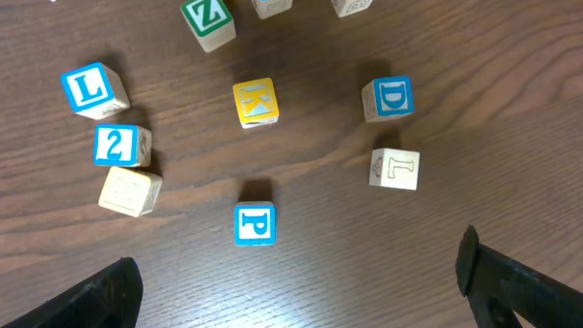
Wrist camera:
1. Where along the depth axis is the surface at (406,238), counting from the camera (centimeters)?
Around 27.8 centimeters.
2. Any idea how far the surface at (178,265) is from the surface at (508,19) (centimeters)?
Estimated: 37.5 centimeters.
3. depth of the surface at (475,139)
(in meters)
That's 0.288 meters.
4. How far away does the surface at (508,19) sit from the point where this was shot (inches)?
It's 11.7 inches away.
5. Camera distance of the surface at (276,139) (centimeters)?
Somewhere near 27.0 centimeters.
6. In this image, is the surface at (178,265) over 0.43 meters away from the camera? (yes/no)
no
